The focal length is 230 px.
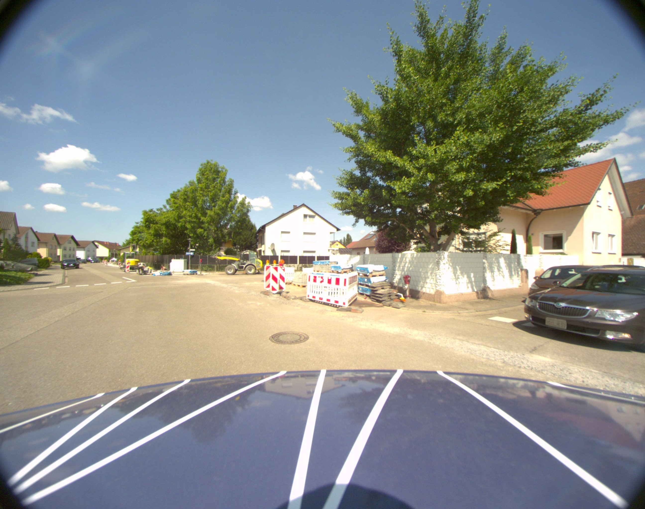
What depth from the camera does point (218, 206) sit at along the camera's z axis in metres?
27.2

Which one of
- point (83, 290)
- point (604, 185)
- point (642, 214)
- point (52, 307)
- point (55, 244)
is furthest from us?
point (55, 244)

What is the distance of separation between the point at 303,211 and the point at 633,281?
31472 mm

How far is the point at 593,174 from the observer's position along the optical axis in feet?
50.8

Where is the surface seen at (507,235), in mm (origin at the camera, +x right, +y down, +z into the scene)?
(12421, -1424, 15321)

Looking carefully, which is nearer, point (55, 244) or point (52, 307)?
point (52, 307)

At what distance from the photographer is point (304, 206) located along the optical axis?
111ft

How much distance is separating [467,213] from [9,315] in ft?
48.6

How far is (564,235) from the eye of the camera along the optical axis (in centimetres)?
1495

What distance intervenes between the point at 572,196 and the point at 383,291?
15981mm

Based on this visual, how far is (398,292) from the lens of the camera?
413 inches

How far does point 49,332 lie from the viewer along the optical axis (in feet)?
16.5

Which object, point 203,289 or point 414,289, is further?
point 203,289

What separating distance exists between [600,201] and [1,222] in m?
37.9

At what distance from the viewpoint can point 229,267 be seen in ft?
73.7

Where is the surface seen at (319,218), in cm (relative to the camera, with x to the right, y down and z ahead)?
(-72, -600, 3483)

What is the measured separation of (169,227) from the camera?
28785 mm

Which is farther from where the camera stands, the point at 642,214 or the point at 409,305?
the point at 642,214

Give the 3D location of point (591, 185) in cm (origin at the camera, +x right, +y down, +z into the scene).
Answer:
(1746, -470, 1479)

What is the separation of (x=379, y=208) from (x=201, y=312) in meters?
7.92

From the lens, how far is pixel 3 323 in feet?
19.1

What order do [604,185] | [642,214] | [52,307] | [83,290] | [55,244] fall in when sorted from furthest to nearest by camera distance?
1. [55,244]
2. [642,214]
3. [604,185]
4. [83,290]
5. [52,307]

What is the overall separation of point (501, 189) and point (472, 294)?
417cm
